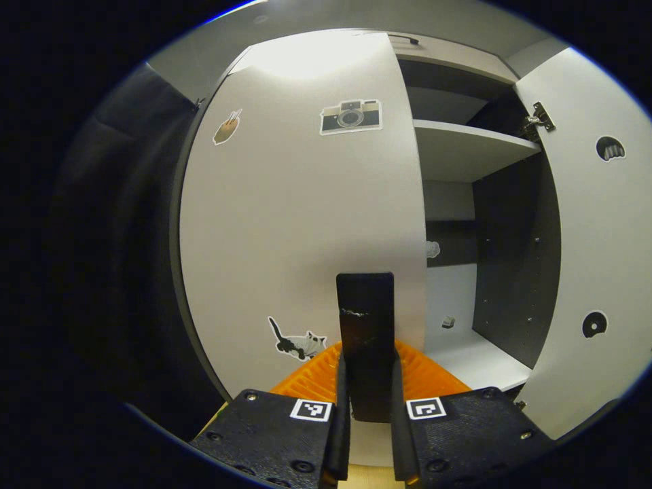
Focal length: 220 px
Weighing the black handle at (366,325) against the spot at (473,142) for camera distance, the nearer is the black handle at (366,325).
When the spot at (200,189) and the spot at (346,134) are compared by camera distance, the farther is the spot at (200,189).
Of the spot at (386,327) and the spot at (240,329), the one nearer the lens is the spot at (386,327).
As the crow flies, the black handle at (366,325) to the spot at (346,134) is 0.151 metres.
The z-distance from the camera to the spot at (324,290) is 0.156 metres.
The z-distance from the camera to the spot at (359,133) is 0.145 metres.
